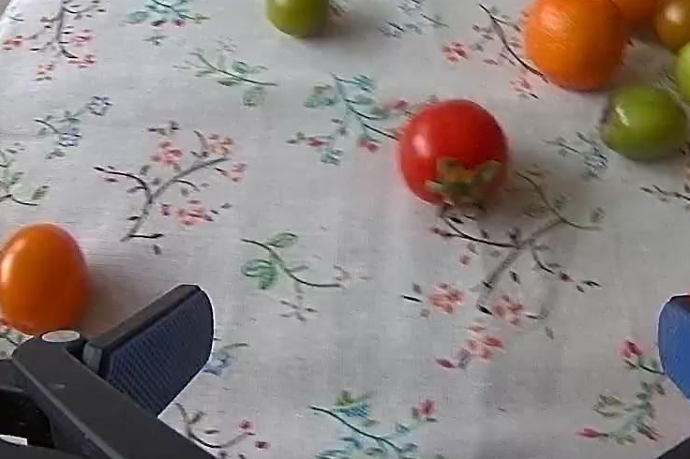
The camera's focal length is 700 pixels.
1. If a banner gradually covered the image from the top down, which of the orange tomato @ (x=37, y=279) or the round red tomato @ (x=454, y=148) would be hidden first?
the round red tomato
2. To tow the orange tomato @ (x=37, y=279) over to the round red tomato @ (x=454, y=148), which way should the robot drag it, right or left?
right
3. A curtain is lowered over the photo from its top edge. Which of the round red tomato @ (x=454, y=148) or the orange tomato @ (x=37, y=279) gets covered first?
the round red tomato
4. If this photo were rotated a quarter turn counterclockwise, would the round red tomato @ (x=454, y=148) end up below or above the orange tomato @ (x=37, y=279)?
above
